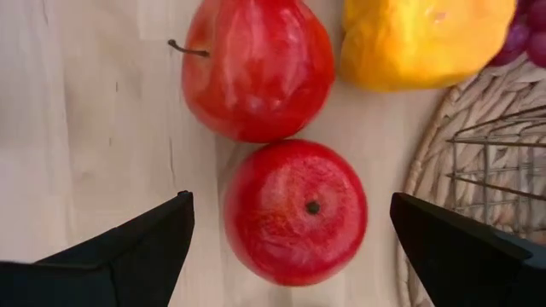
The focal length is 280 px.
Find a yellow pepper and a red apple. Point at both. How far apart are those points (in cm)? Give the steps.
Yellow pepper: at (426, 38), depth ≈ 12.8 cm
Red apple: at (295, 211), depth ≈ 12.4 cm
Offset across the image ≈ 10.1 cm
Depth offset = 12.8 − 12.4 = 0.4 cm
Distance = √(offset across the image² + depth offset²) = √(10.1² + 0.4²) = 10.1 cm
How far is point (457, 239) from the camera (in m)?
0.074
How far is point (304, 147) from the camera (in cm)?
13.6
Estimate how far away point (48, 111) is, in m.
0.168
